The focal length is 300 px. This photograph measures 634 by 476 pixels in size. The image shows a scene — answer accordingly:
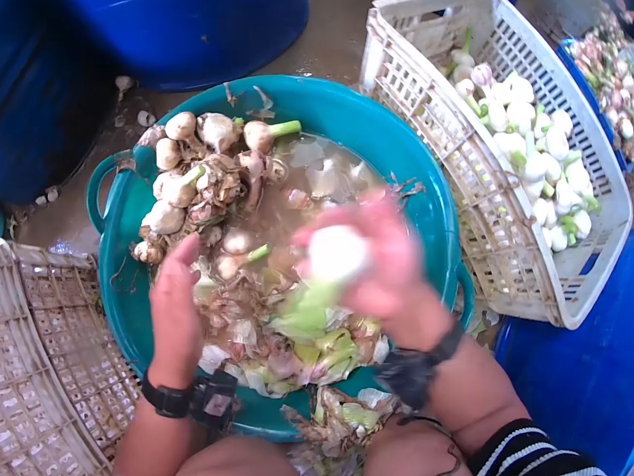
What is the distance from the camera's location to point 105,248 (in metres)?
0.384

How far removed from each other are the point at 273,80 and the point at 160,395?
0.467m

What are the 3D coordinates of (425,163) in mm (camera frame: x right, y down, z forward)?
(172, -112, 431)

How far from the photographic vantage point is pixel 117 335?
1.192 ft

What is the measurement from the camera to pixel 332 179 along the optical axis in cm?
50.9

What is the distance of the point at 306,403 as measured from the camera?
420 mm

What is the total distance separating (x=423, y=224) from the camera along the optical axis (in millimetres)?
459

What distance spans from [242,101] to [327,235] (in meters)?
0.331

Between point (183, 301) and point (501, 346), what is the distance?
0.665 metres

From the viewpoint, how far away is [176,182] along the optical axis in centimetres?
38.0

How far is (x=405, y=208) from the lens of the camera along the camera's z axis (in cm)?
49.6

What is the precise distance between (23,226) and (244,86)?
29.87 inches

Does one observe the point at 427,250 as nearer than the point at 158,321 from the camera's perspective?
No

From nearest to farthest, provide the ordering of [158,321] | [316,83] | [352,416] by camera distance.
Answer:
[158,321] < [352,416] < [316,83]

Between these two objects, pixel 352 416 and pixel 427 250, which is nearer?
pixel 352 416

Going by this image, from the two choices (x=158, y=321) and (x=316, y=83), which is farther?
(x=316, y=83)

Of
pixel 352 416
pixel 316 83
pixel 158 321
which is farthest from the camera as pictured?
pixel 316 83

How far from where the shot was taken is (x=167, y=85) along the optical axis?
0.604 metres

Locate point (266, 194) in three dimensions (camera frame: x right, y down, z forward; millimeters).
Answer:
(-83, -73, 489)

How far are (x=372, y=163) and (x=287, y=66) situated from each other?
0.338 meters

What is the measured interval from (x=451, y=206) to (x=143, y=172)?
0.494 meters

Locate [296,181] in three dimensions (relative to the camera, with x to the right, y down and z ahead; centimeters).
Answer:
(-3.3, -9.6, 49.9)

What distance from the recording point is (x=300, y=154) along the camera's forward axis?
507mm
